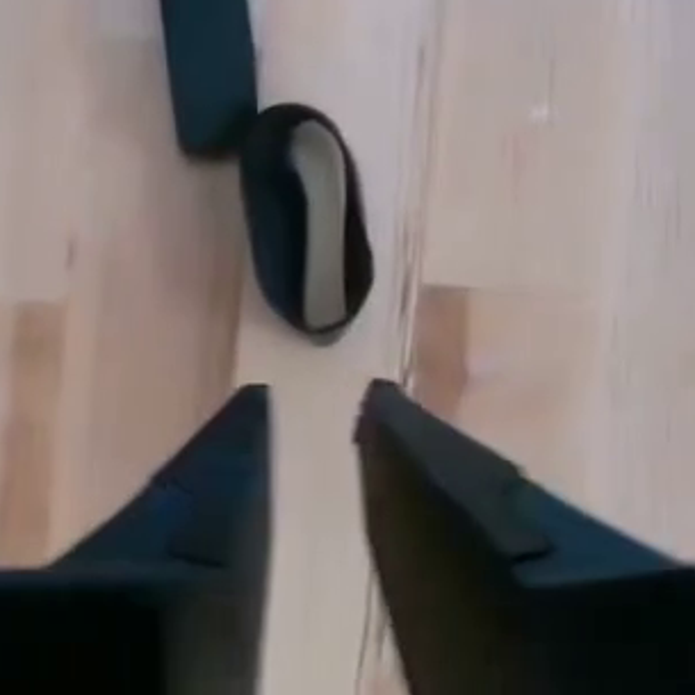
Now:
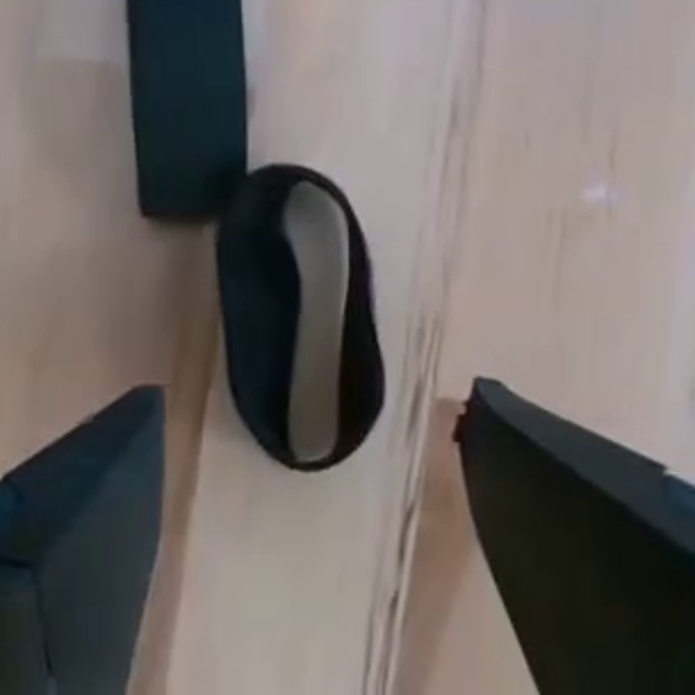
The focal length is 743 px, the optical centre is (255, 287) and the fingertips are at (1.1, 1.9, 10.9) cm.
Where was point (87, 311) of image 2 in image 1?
[143, 231]
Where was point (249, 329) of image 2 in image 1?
[269, 238]
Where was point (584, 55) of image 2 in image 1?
[523, 2]
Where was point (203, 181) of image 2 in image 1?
[224, 130]
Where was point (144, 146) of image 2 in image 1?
[178, 104]
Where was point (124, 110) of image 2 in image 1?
[161, 75]
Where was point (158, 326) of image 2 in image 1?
[198, 239]
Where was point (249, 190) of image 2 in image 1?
[261, 131]
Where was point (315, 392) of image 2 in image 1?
[324, 281]
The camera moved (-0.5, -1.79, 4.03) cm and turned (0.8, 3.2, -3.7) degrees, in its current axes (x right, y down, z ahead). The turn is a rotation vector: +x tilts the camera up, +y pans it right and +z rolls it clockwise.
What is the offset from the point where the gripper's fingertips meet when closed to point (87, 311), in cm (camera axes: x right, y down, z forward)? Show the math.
In image 1: (143, 231)
Lens distortion: small
Corrected for the turn = (143, 231) rotated by (-0.8, -3.2, 3.7) degrees = (104, 232)
Shift in y = 232 - 311 = -79 px
Pixels from centre = 232 - 287 = -55 px
Depth = (focal length · move down - pixels from centre · move ahead) / shift = (743 · (-1.79) - (-55) · 4.03) / (-79) = (-1329.97 - (-221.65)) / (-79) = -1108.32 / (-79) = 14.0 cm
Right of the camera = (x - centre x) · depth / focal length = (87 - 255) · 14.0 / 743 = -3.2 cm
Down from the camera = (y - centre y) · depth / focal length = (311 - 287) · 14.0 / 743 = 0.5 cm
Offset = (right, down, depth) - fingertips = (-3.2, 0.5, 14.0) - (1.1, 1.9, 10.9) = (-4.3, -1.4, 3.1) cm
Is that point where the fingertips would close? no
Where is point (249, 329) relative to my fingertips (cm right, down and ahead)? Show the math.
In image 1: (269, 238)
Lens distortion: small
Corrected for the turn = (269, 238) rotated by (-0.8, -3.2, 3.7) degrees = (230, 248)
Shift in y = 248 - 329 = -81 px
Pixels from centre = 248 - 287 = -39 px
Depth = (focal length · move down - pixels from centre · move ahead) / shift = (743 · (-1.79) - (-39) · 4.03) / (-81) = (-1329.97 - (-157.17)) / (-81) = -1172.8 / (-81) = 14.5 cm
Right of the camera = (x - centre x) · depth / focal length = (249 - 255) · 14.5 / 743 = -0.1 cm
Down from the camera = (y - centre y) · depth / focal length = (329 - 287) · 14.5 / 743 = 0.8 cm
Offset = (right, down, depth) - fingertips = (-0.1, 0.8, 14.5) - (1.1, 1.9, 10.9) = (-1.2, -1.1, 3.6) cm
Is that point where the fingertips would close? no
